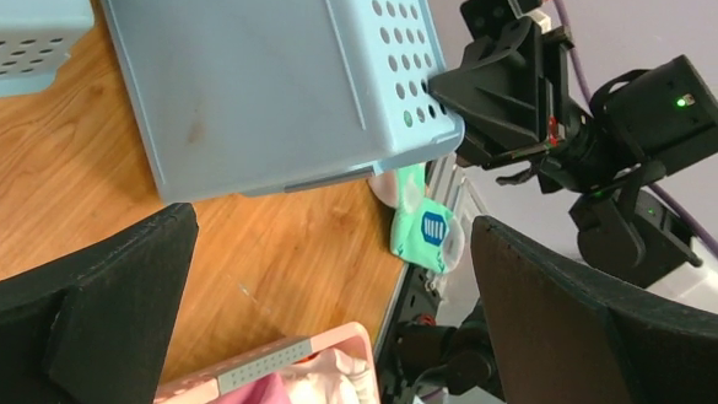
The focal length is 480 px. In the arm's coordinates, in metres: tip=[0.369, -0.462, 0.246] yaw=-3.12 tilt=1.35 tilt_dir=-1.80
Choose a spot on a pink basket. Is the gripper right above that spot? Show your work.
Pink basket: pixel (176, 402)
Spot straight below the gripper: (61, 272)
Offset right in the picture ≈ 0.044 m
Offset up in the picture ≈ -0.068 m
Picture right, in the arm's axes = (cos(yaw), sin(yaw)) = (cos(-3.12), sin(-3.12)) = (-1.000, -0.022)
Picture up, in the arm's axes = (-sin(yaw), cos(yaw)) = (0.022, -1.000)
Move = offset right * picture right + offset up * picture up = 0.044 * (-1.000, -0.022) + (-0.068) * (0.022, -1.000) = (-0.045, 0.067) m
Target = tip + move = (0.369, -0.462) + (-0.045, 0.067) = (0.324, -0.395) m
Length of the move = sqrt((-0.045)^2 + 0.067^2) = 0.081 m
Lined up (within 0.02 m)? 0.081 >= 0.02, so no
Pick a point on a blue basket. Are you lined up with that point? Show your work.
Blue basket: pixel (271, 27)
Spot straight below the gripper: (61, 272)
Offset right in the picture ≈ 0.026 m
Offset up in the picture ≈ 0.119 m
Picture right, in the arm's axes = (cos(yaw), sin(yaw)) = (cos(-3.12), sin(-3.12)) = (-1.000, -0.022)
Picture up, in the arm's axes = (-sin(yaw), cos(yaw)) = (0.022, -1.000)
Move = offset right * picture right + offset up * picture up = 0.026 * (-1.000, -0.022) + 0.119 * (0.022, -1.000) = (-0.023, -0.120) m
Target = tip + move = (0.369, -0.462) + (-0.023, -0.120) = (0.346, -0.582) m
Length of the move = sqrt((-0.023)^2 + (-0.120)^2) = 0.122 m
Lined up (within 0.02 m)? 0.122 >= 0.02, so no
